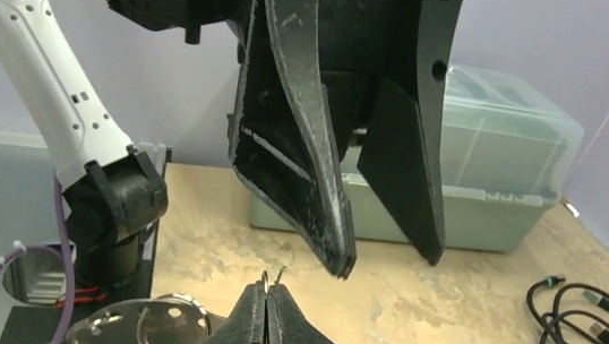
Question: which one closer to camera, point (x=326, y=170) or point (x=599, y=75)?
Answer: point (x=326, y=170)

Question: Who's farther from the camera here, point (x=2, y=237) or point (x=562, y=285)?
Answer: point (x=562, y=285)

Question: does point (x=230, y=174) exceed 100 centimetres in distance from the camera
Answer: no

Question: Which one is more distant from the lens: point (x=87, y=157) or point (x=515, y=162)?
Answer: point (x=515, y=162)

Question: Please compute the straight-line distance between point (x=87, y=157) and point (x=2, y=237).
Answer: 20.1 centimetres

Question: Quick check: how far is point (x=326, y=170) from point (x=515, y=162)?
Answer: 52.3 centimetres

